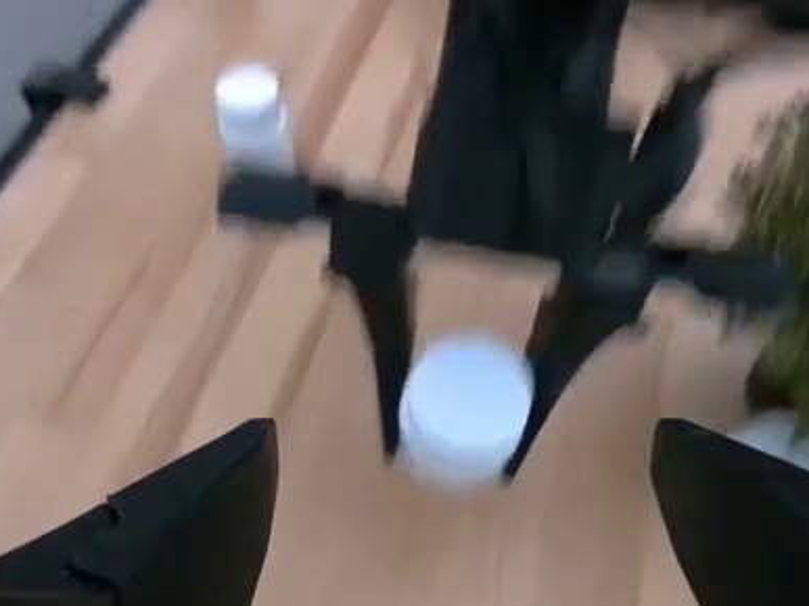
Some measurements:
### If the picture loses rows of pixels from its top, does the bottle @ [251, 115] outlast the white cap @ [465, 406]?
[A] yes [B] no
B

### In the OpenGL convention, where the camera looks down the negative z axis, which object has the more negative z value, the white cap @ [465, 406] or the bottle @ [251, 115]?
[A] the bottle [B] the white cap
A

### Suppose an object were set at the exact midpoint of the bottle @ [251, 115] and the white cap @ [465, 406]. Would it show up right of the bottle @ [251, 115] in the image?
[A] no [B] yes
B

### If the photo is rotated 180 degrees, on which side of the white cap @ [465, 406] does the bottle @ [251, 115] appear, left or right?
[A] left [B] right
B

